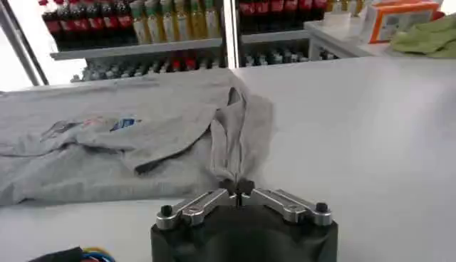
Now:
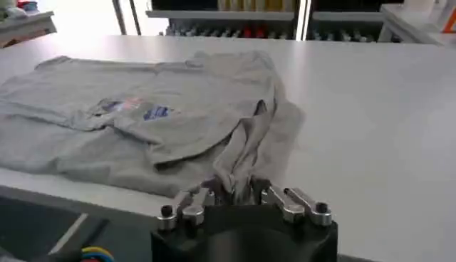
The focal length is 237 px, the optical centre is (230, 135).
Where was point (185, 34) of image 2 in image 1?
[105, 74]
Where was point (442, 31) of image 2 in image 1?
[369, 42]
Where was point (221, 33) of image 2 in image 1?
[148, 69]
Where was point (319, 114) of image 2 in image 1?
[271, 185]
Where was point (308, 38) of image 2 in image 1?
[241, 63]
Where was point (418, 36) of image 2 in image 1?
[347, 48]
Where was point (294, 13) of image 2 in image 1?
[222, 39]
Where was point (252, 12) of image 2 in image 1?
[178, 42]
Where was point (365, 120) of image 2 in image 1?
[338, 183]
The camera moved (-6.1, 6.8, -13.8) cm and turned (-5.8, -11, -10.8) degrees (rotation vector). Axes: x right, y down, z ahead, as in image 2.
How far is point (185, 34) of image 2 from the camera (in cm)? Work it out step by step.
Match in image 1: (105, 74)
Lens distortion: small
Corrected for the turn = (105, 74) rotated by (5.8, 11, 10.8) degrees = (170, 36)
Disparity in x = 170 - 185 = -15 px
Pixels from centre = 170 - 230 = -60 px
Depth = (focal length · move right - pixels from centre · move ahead) / disparity = (237 · (-6.1) - (-60) · (-13.8)) / (-15) = (-1445.7 - 828) / (-15) = -2273.7 / (-15) = 151.6 cm
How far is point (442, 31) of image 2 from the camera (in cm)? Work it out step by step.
Match in image 1: (369, 42)
Lens distortion: small
Corrected for the turn = (369, 42) rotated by (5.8, 11, 10.8) degrees = (469, 34)
Disparity in x = 469 - 442 = 27 px
Pixels from centre = 469 - 230 = 239 px
Depth = (focal length · move right - pixels from centre · move ahead) / disparity = (237 · (-6.1) - 239 · (-13.8)) / 27 = (-1445.7 - (-3298.2)) / 27 = 1852.5 / 27 = 68.6 cm
